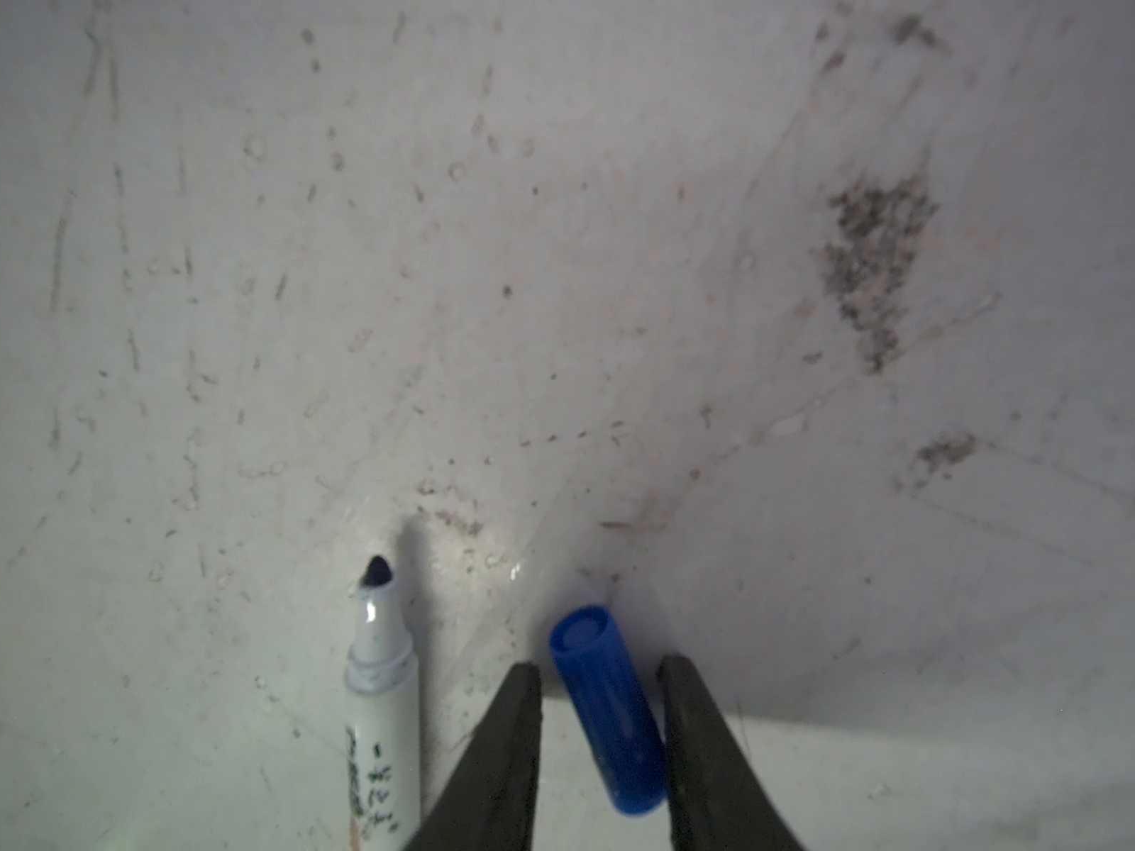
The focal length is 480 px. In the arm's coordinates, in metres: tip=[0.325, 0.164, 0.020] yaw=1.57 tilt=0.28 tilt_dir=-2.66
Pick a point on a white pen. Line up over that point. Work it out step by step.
White pen: pixel (383, 802)
Going straight down, the gripper lands at: (589, 684)
Gap right in the picture ~ -0.041 m
Gap up in the picture ~ -0.022 m
Picture right, in the arm's axes = (cos(yaw), sin(yaw)) = (cos(1.57), sin(1.57)) = (0.001, 1.000)
Picture up, in the arm's axes = (-sin(yaw), cos(yaw)) = (-1.000, 0.001)
Move = gap right * picture right + gap up * picture up = -0.041 * (0.001, 1.000) + (-0.022) * (-1.000, 0.001) = (0.022, -0.041) m
Target = tip + move = (0.325, 0.164) + (0.022, -0.041) = (0.347, 0.123) m
Distance to move = sqrt(0.022**2 + (-0.041)**2) = 0.047 m
Lined up before the move (within 0.02 m)? 0.047 >= 0.02, so no
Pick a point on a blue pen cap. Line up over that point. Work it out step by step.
Blue pen cap: pixel (591, 657)
Going straight down, the gripper lands at: (589, 684)
Gap right in the picture ~ 0.001 m
Gap up in the picture ~ 0.009 m
Picture right, in the arm's axes = (cos(yaw), sin(yaw)) = (cos(1.57), sin(1.57)) = (0.001, 1.000)
Picture up, in the arm's axes = (-sin(yaw), cos(yaw)) = (-1.000, 0.001)
Move = gap right * picture right + gap up * picture up = 0.001 * (0.001, 1.000) + 0.009 * (-1.000, 0.001) = (-0.009, 0.001) m
Target = tip + move = (0.325, 0.164) + (-0.009, 0.001) = (0.316, 0.165) m
Distance to move = sqrt((-0.009)**2 + 0.001**2) = 0.009 m
Lined up before the move (within 0.02 m)? 0.009 < 0.02, so yes
